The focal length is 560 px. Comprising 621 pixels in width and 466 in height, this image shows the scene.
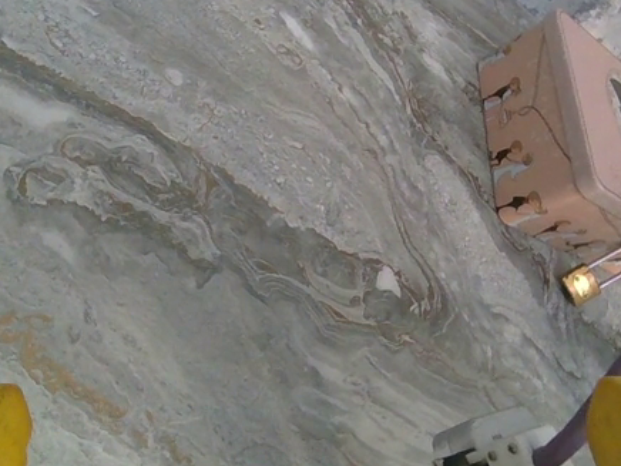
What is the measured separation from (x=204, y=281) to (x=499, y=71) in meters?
0.364

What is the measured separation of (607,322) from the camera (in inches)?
21.11

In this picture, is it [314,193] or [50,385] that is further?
[314,193]

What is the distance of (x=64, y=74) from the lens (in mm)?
260

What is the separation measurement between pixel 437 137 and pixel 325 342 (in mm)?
215

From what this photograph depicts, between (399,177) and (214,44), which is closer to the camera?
(214,44)

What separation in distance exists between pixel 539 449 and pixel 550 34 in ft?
1.232

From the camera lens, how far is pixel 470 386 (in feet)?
1.247

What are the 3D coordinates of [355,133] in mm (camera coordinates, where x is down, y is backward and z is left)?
(-69, -383, -31)

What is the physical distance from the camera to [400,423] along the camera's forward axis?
33.1 centimetres

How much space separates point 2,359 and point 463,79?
433mm

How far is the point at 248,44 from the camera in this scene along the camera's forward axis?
1.126 feet

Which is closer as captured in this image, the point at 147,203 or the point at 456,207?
the point at 147,203

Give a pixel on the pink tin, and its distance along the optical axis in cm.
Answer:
(590, 137), 42.2 cm

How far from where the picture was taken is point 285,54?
0.362 metres

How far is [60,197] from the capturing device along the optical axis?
242mm

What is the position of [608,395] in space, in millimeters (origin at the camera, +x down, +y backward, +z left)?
(26, -90, -47)

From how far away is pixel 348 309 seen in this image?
33.1 cm
